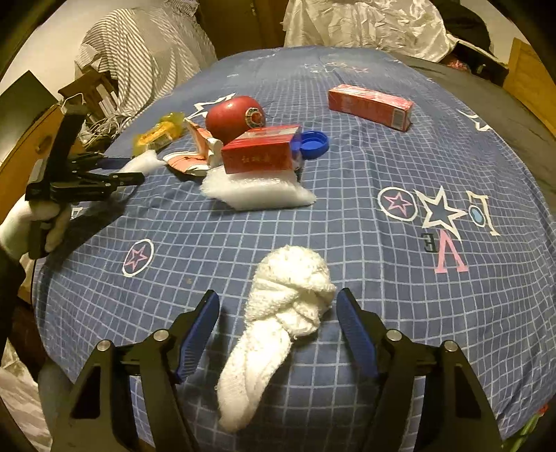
What is the distance between the camera and the surface at (x=352, y=132)? Roughly is fine. 23 cm
By how much does the camera's distance to the blue cap at (x=315, y=143) exceed its distance to the rolled white cloth at (x=288, y=313)? Roughly is fine. 13 cm
what is distance of the surface at (x=144, y=242) to the camera
Roughly is fine. 18 cm
Estimate the camera's range to the surface at (x=155, y=352). Roughly is fine. 6 cm
Distance of the rolled white cloth at (x=288, y=313) relative to the blue cap at (x=315, y=143)? Roughly is fine. 19 cm
